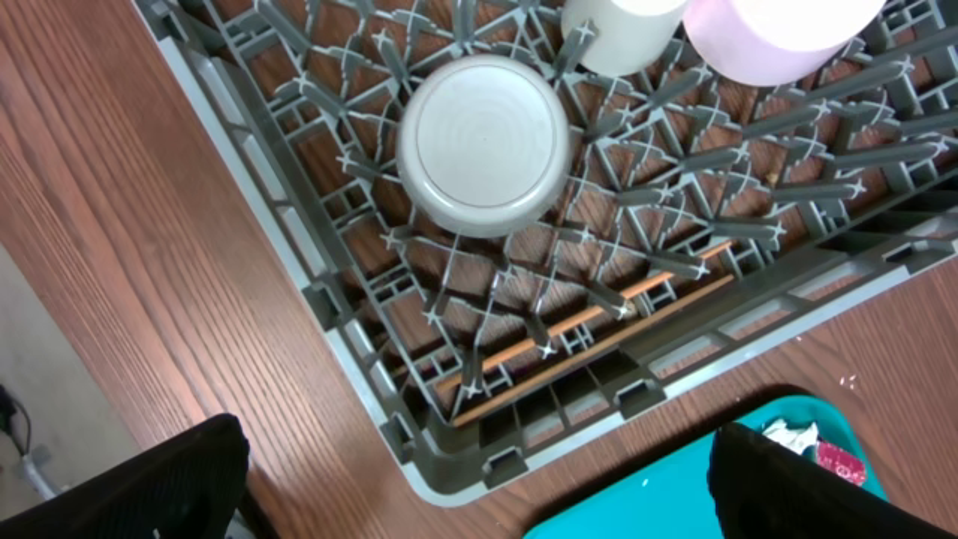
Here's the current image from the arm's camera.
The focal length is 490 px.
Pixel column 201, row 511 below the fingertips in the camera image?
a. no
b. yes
b.
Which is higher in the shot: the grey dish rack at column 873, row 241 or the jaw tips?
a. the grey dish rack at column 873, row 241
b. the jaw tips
a.
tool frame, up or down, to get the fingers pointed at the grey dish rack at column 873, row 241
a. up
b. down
b.
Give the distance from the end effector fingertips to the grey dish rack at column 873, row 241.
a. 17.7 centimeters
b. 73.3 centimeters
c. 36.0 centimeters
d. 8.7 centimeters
c.
